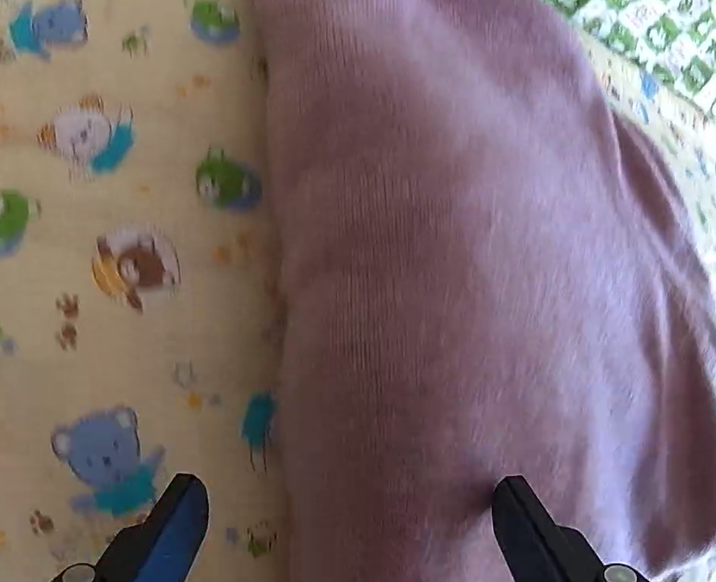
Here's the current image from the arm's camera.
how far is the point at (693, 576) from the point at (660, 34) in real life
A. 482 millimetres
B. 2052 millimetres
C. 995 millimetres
A
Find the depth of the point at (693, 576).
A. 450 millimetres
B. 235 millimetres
B
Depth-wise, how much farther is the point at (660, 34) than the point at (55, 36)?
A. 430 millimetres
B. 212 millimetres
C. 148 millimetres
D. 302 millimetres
B
